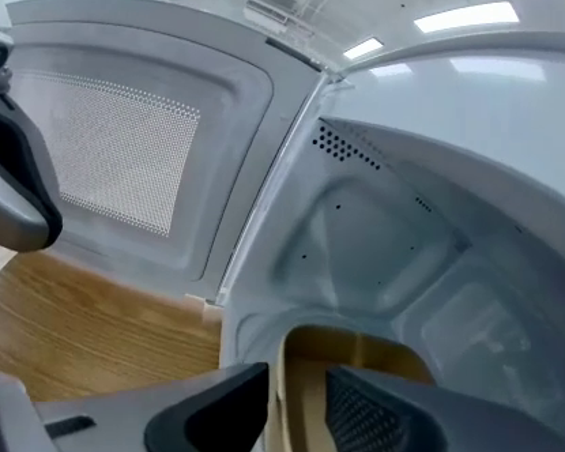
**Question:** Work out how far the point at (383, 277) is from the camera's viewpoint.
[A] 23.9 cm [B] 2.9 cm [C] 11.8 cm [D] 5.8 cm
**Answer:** A

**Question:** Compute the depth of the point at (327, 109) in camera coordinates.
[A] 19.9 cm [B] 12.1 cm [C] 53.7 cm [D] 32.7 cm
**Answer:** B

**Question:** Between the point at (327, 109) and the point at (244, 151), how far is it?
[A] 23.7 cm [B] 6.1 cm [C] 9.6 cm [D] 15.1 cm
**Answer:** B

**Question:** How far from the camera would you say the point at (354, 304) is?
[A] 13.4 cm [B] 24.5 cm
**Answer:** B

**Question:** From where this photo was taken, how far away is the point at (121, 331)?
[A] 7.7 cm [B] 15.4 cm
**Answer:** B

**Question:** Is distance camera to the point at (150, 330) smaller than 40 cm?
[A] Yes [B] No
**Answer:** A

